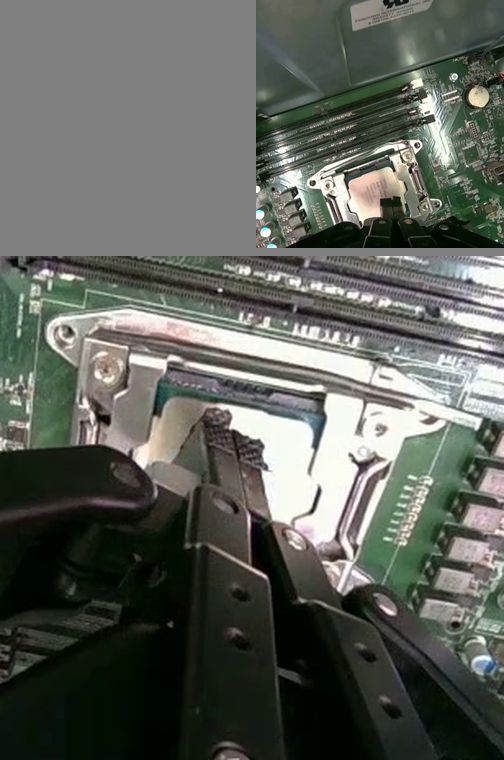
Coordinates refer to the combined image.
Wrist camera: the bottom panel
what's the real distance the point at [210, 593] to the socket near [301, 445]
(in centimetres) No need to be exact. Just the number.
8
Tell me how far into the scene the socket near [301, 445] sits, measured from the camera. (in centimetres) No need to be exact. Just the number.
17
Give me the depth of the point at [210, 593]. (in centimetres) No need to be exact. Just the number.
9
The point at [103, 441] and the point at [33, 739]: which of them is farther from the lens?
point at [103, 441]
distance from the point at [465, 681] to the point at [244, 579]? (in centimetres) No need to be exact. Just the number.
4
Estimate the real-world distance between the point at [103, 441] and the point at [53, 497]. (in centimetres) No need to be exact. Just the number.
8
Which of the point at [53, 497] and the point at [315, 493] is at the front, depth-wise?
point at [53, 497]
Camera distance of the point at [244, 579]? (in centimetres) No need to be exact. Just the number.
10
